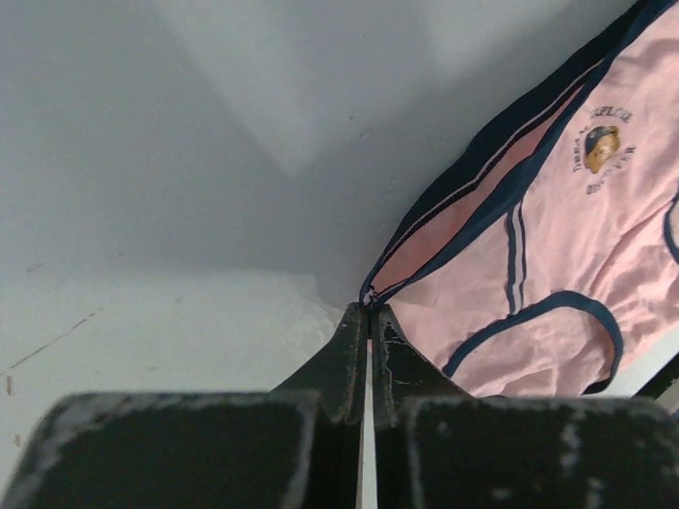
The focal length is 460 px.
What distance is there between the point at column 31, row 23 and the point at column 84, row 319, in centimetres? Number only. 7.2
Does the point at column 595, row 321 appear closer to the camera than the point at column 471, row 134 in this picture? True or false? false
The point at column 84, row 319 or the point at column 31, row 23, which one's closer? point at column 31, row 23
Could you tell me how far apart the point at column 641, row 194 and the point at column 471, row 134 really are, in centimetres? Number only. 11.3
